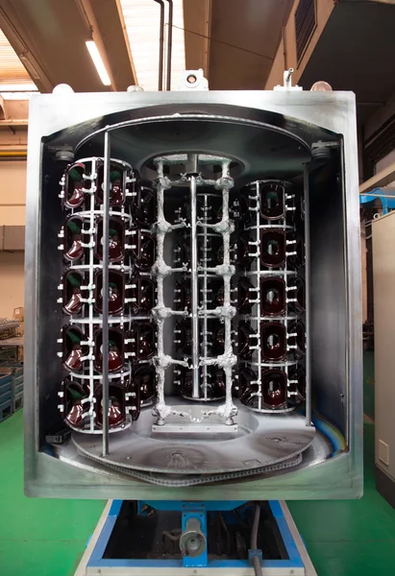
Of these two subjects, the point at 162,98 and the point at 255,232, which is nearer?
the point at 162,98

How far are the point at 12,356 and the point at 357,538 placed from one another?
4.82 metres

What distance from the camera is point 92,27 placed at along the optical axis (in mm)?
3627

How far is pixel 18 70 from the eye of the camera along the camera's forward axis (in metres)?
5.60

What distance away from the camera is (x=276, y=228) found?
1909 mm

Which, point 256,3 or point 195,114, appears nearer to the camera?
point 195,114

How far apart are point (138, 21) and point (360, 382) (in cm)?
436

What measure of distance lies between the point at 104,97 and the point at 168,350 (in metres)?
1.49

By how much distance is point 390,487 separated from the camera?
97.9 inches

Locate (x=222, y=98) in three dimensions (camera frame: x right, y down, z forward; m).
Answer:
(0.09, -0.69, 1.39)

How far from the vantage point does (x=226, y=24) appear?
3906 mm

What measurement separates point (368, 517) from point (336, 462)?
1.31 meters

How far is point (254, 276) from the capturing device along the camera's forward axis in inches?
77.2

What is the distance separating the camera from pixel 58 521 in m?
2.32

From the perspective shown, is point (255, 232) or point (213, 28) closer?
point (255, 232)

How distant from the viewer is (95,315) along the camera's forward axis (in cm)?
163

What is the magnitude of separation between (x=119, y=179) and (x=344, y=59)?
9.31 feet

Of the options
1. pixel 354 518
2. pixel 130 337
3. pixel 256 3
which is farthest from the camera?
pixel 256 3

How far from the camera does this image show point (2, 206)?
6.49 metres

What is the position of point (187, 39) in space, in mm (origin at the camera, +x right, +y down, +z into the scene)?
(-101, -2612, 4031)

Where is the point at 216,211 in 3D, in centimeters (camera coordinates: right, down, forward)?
(11, -45, 225)

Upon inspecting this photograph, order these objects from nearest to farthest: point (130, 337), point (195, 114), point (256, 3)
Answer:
point (195, 114)
point (130, 337)
point (256, 3)

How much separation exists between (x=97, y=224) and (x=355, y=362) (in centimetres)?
114
